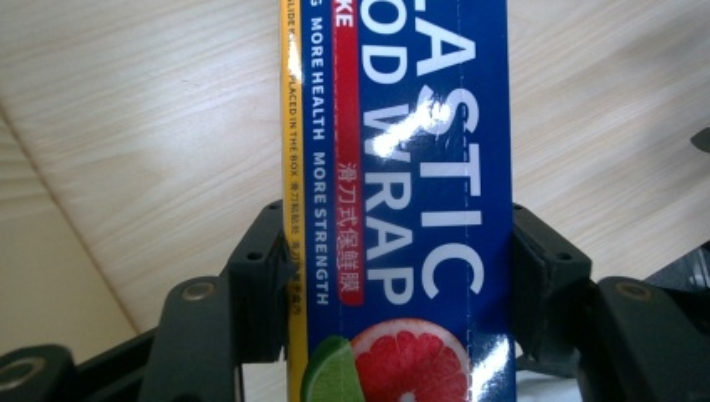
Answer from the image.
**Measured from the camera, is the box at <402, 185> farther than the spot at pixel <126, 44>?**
no

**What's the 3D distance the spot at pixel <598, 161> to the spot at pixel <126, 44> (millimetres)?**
339 mm

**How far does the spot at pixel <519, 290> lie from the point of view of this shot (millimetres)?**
82 mm

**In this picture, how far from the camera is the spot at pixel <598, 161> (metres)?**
0.289 m

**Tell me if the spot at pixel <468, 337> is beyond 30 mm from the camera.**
yes

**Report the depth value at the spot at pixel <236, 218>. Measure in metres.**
0.228 m

